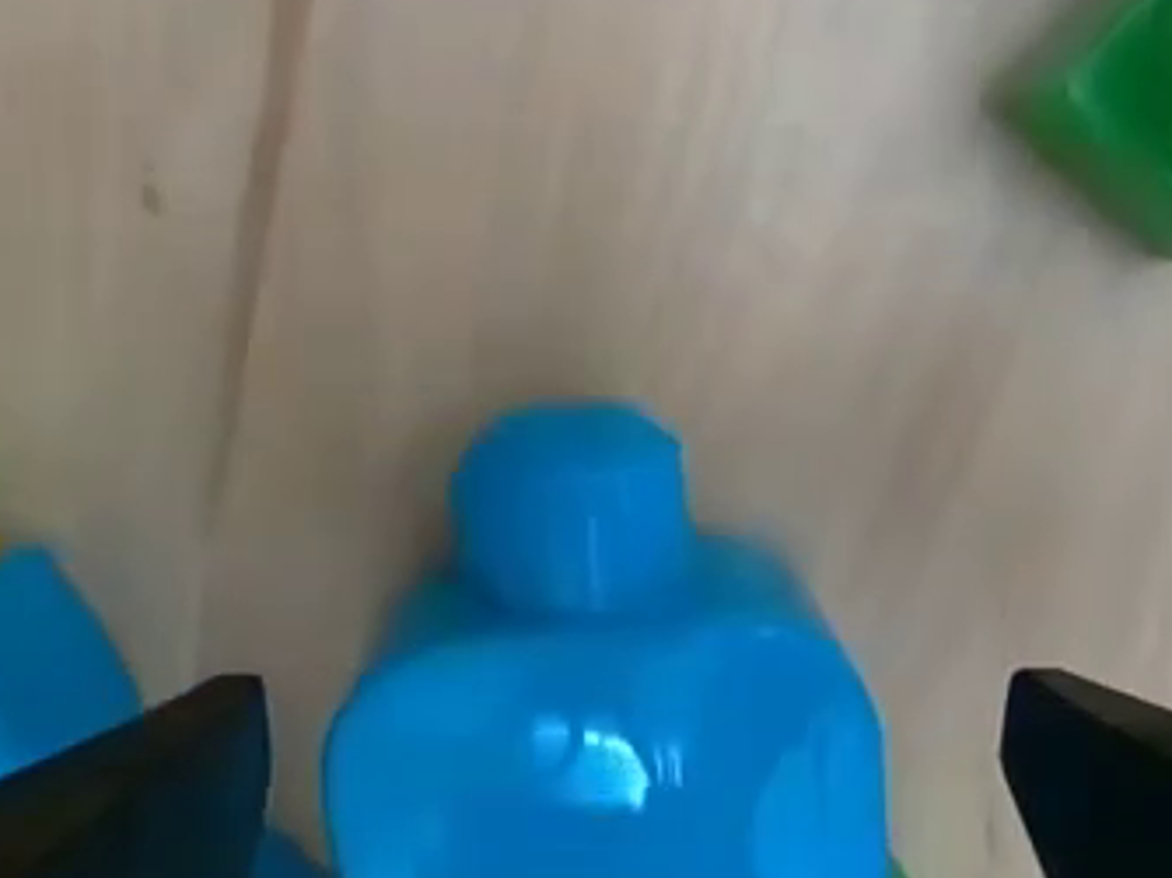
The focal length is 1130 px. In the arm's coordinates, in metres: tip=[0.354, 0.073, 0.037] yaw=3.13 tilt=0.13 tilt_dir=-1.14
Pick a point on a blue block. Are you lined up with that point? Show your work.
Blue block: pixel (599, 715)
Where the gripper would land: (647, 716)
Gap right in the image: about -0.005 m
Gap up in the image: about 0.001 m
Image right, in the arm's axes = (cos(yaw), sin(yaw)) = (cos(3.13), sin(3.13)) = (-1.000, 0.012)
Image up, in the arm's axes = (-sin(yaw), cos(yaw)) = (-0.012, -1.000)
Move = gap right * image right + gap up * image up = -0.005 * (-1.000, 0.012) + 0.001 * (-0.012, -1.000) = (0.005, -0.001) m
Target = tip + move = (0.354, 0.073) + (0.005, -0.001) = (0.359, 0.072) m
Distance to move = sqrt(0.005^2 + (-0.001)^2) = 0.005 m
Lined up (within 0.02 m)? 0.005 < 0.02, so yes
